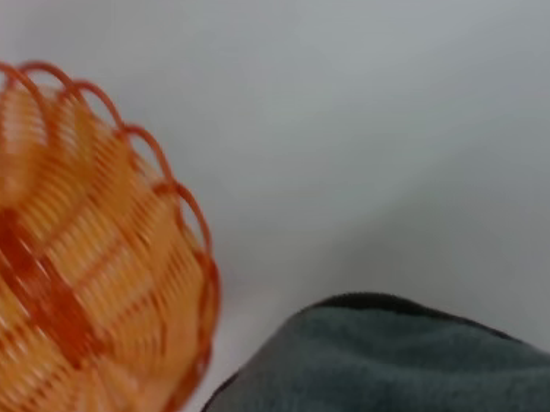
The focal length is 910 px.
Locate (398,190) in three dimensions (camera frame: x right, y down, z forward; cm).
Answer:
(5.7, -0.7, 42.4)

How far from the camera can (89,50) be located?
0.449 meters

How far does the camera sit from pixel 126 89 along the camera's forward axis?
0.442 m

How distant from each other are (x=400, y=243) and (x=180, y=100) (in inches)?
4.90

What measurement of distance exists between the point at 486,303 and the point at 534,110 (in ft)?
0.303

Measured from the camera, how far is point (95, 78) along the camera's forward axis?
446 mm

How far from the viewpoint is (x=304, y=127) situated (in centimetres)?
43.2

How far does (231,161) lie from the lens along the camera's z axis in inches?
16.97

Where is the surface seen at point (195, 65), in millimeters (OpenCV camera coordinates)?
(-39, -70, 442)

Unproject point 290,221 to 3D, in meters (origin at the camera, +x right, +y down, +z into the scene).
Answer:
(0.007, 0.007, 0.424)

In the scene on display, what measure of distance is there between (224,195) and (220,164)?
15 millimetres

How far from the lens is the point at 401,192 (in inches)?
16.70

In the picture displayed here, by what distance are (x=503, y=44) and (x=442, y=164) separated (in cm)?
6.6

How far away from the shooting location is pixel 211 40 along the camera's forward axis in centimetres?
44.4

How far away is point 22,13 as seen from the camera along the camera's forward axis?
460 millimetres

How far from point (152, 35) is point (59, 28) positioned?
5.0 cm

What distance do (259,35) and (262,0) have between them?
0.019 meters

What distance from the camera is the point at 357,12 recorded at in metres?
0.444
